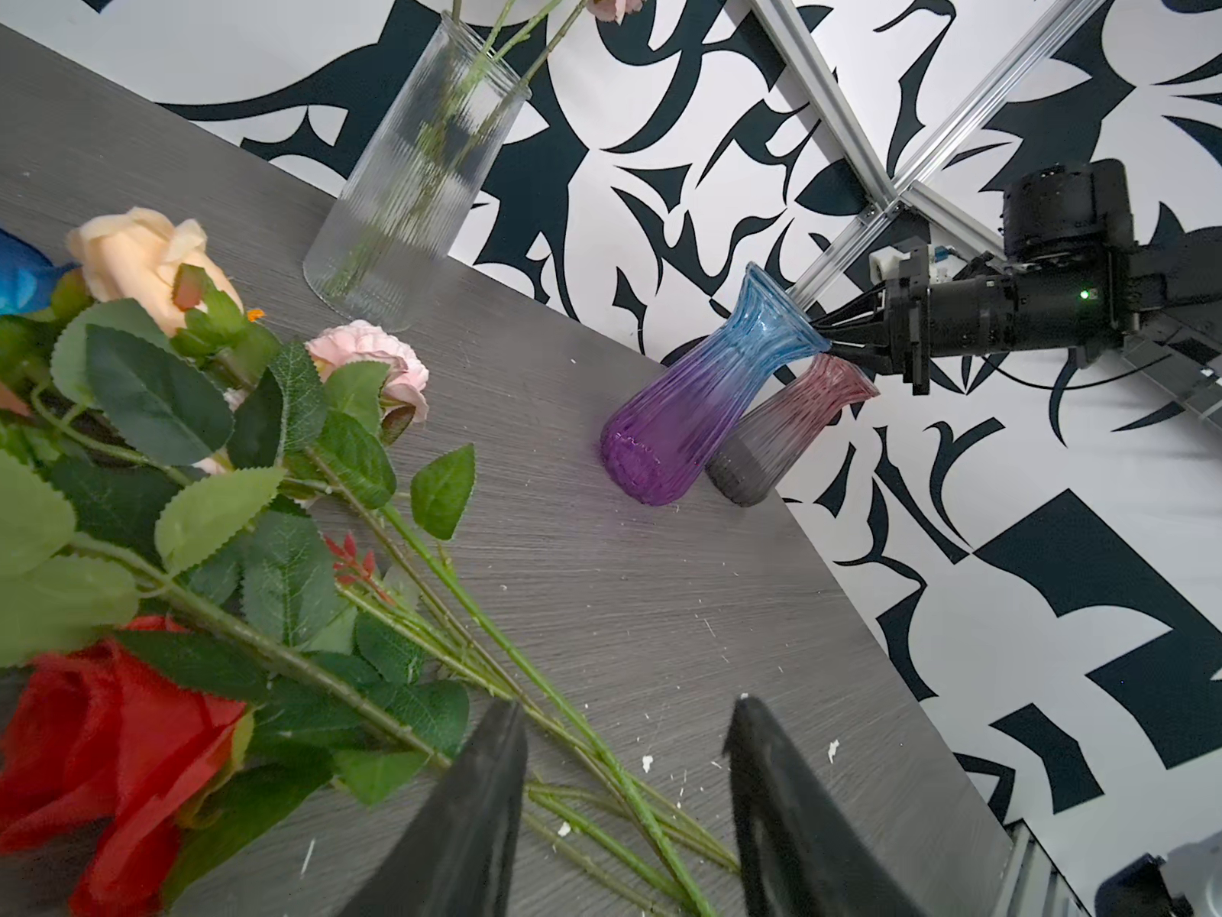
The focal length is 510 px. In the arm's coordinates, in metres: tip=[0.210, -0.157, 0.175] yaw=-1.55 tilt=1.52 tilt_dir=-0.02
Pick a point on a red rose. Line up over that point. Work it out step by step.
Red rose: at (112, 746)
Going straight down, the gripper lands: below the image
Gap right in the image ≈ -0.077 m
Gap up in the image ≈ 0.023 m
Image right, in the arm's axes = (cos(yaw), sin(yaw)) = (cos(-1.55), sin(-1.55)) = (0.021, -1.000)
Image up, in the arm's axes = (-sin(yaw), cos(yaw)) = (1.000, 0.021)
Move = gap right * image right + gap up * image up = -0.077 * (0.021, -1.000) + 0.023 * (1.000, 0.021) = (0.021, 0.077) m
Target = tip + move = (0.210, -0.157) + (0.021, 0.077) = (0.231, -0.080) m
Length of the move = sqrt(0.021^2 + 0.077^2) = 0.080 m
Lined up before the move (within 0.02 m)? 0.080 >= 0.02, so no
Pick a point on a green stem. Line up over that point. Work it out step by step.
Green stem: at (622, 785)
Going straight down, the gripper lands: below the image
Gap right in the image ≈ 0.113 m
Gap up in the image ≈ 0.085 m
Image right, in the arm's axes = (cos(yaw), sin(yaw)) = (cos(-1.55), sin(-1.55)) = (0.021, -1.000)
Image up, in the arm's axes = (-sin(yaw), cos(yaw)) = (1.000, 0.021)
Move = gap right * image right + gap up * image up = 0.113 * (0.021, -1.000) + 0.085 * (1.000, 0.021) = (0.087, -0.111) m
Target = tip + move = (0.210, -0.157) + (0.087, -0.111) = (0.297, -0.268) m
Length of the move = sqrt(0.087^2 + (-0.111)^2) = 0.141 m
Lined up before the move (within 0.02 m)? 0.141 >= 0.02, so no
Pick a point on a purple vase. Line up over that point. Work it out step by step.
Purple vase: at (662, 434)
Going straight down, the gripper lands: below the image
Gap right in the image ≈ 0.130 m
Gap up in the image ≈ 0.369 m
Image right, in the arm's axes = (cos(yaw), sin(yaw)) = (cos(-1.55), sin(-1.55)) = (0.021, -1.000)
Image up, in the arm's axes = (-sin(yaw), cos(yaw)) = (1.000, 0.021)
Move = gap right * image right + gap up * image up = 0.130 * (0.021, -1.000) + 0.369 * (1.000, 0.021) = (0.372, -0.122) m
Target = tip + move = (0.210, -0.157) + (0.372, -0.122) = (0.582, -0.279) m
Length of the move = sqrt(0.372^2 + (-0.122)^2) = 0.391 m
Lined up before the move (within 0.02 m)? 0.391 >= 0.02, so no
